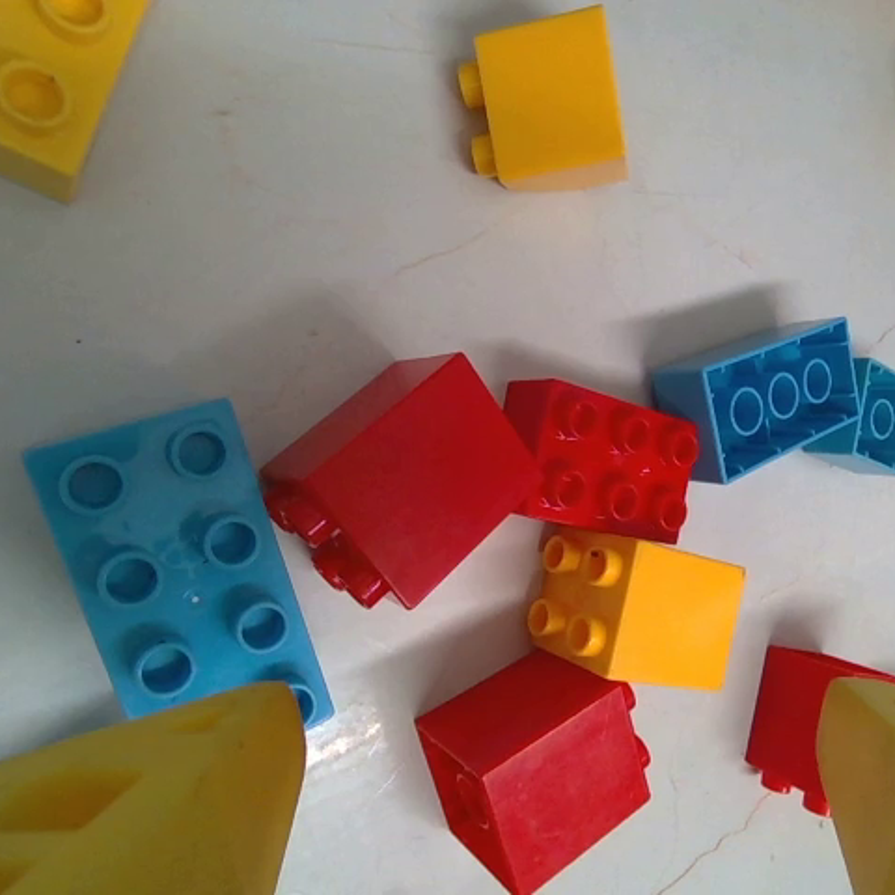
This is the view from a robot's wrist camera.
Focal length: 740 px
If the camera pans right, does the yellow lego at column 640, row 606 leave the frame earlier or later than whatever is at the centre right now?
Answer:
later
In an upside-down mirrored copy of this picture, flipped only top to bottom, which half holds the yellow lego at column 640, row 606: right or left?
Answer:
right
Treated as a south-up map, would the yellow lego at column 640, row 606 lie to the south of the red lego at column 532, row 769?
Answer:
yes
